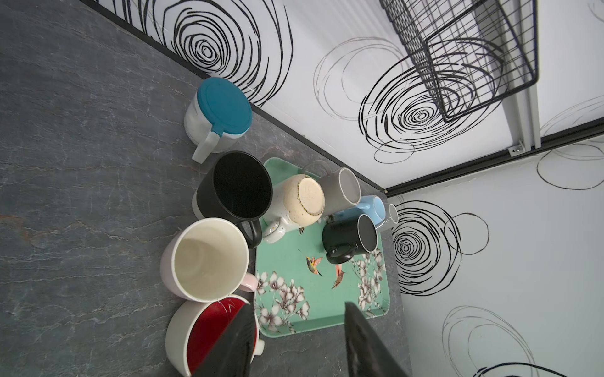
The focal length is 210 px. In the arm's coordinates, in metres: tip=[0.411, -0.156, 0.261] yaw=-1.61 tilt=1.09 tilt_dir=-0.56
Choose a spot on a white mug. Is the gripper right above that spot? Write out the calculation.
White mug: pixel (296, 207)
Where the gripper would land: (156, 300)
Error right in the picture ≈ 0.149 m
Error up in the picture ≈ 0.124 m
Picture right, in the arm's axes = (cos(yaw), sin(yaw)) = (cos(-1.61), sin(-1.61)) = (-0.039, -0.999)
Picture up, in the arm's axes = (-sin(yaw), cos(yaw)) = (0.999, -0.039)
Move = error right × picture right + error up × picture up = 0.149 × (-0.039, -0.999) + 0.124 × (0.999, -0.039) = (0.118, -0.154) m
Target = tip + move = (0.411, -0.156) + (0.118, -0.154) = (0.529, -0.310) m
Length of the move = √(0.118² + (-0.154)²) = 0.194 m
Lined up (within 0.02 m)? 0.194 ≥ 0.02, so no
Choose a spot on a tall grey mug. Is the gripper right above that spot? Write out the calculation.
Tall grey mug: pixel (338, 183)
Where the gripper would land: (156, 300)
Error right in the picture ≈ 0.234 m
Error up in the picture ≈ 0.181 m
Picture right, in the arm's axes = (cos(yaw), sin(yaw)) = (cos(-1.61), sin(-1.61)) = (-0.039, -0.999)
Picture up, in the arm's axes = (-sin(yaw), cos(yaw)) = (0.999, -0.039)
Move = error right × picture right + error up × picture up = 0.234 × (-0.039, -0.999) + 0.181 × (0.999, -0.039) = (0.172, -0.241) m
Target = tip + move = (0.411, -0.156) + (0.172, -0.241) = (0.583, -0.397) m
Length of the move = √(0.172² + (-0.241)²) = 0.296 m
Lined up (within 0.02 m)? 0.296 ≥ 0.02, so no
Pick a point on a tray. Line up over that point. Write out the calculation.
Tray: pixel (311, 309)
Where the gripper would land: (156, 300)
Error right in the picture ≈ 0.270 m
Error up in the picture ≈ -0.025 m
Picture right, in the arm's axes = (cos(yaw), sin(yaw)) = (cos(-1.61), sin(-1.61)) = (-0.039, -0.999)
Picture up, in the arm's axes = (-sin(yaw), cos(yaw)) = (0.999, -0.039)
Move = error right × picture right + error up × picture up = 0.270 × (-0.039, -0.999) + (-0.025) × (0.999, -0.039) = (-0.036, -0.269) m
Target = tip + move = (0.411, -0.156) + (-0.036, -0.269) = (0.375, -0.425) m
Length of the move = √((-0.036)² + (-0.269)²) = 0.271 m
Already lined up (within 0.02 m)? 0.271 ≥ 0.02, so no
